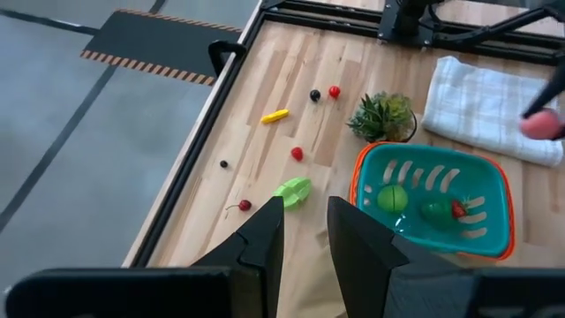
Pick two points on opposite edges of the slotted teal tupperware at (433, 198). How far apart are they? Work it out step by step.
Actual size ~ 23.6 cm
Opposite edges: (356, 186), (512, 211)
Size in the image = sqrt((512 - 356)**2 + (211 - 186)**2) = 158 px
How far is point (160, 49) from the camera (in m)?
2.012
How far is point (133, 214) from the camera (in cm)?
150.7
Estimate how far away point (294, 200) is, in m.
0.518
